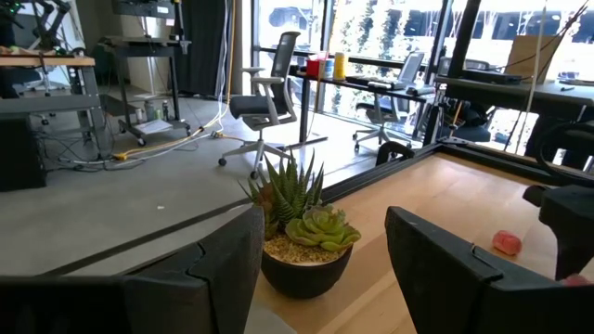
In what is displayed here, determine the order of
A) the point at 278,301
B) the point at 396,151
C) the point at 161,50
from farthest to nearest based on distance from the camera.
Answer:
the point at 161,50 → the point at 396,151 → the point at 278,301

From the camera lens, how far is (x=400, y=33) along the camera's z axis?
3.337m

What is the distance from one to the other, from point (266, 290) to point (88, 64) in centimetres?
250.2

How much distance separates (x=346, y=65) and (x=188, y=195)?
1585 millimetres

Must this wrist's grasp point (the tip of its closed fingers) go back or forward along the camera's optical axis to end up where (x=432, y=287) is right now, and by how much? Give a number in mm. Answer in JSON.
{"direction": "back", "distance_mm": 33}

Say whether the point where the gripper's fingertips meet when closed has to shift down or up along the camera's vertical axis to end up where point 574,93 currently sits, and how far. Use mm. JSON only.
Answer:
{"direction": "up", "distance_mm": 235}

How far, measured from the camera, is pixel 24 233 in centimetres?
172.8

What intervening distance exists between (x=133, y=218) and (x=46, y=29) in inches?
63.05

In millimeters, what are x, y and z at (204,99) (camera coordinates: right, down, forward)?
(-1576, -1158, 4964)

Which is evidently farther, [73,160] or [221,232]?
[73,160]

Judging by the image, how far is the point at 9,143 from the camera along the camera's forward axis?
6.981ft

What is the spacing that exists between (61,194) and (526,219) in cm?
265.9

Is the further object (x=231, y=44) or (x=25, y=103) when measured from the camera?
(x=231, y=44)

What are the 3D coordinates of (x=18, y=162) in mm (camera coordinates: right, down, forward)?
(-2067, -50, 2180)

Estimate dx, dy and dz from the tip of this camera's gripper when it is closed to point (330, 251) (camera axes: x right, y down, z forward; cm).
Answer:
(2.0, 6.2, 18.6)

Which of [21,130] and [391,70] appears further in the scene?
[391,70]

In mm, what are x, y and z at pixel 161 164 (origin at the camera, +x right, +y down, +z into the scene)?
(-1235, -44, 2680)

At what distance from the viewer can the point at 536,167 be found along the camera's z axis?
0.679 metres

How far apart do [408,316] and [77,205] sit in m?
2.362

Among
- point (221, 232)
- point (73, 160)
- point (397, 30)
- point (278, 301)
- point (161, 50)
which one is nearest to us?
point (221, 232)

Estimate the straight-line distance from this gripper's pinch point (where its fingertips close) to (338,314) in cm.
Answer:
23.1

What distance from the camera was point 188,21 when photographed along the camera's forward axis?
4429 millimetres

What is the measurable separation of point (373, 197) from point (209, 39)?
4526 millimetres

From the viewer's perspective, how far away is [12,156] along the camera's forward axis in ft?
7.063

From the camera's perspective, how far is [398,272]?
9.5 cm

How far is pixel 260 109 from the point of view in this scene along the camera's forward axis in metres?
2.226

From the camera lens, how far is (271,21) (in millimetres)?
4242
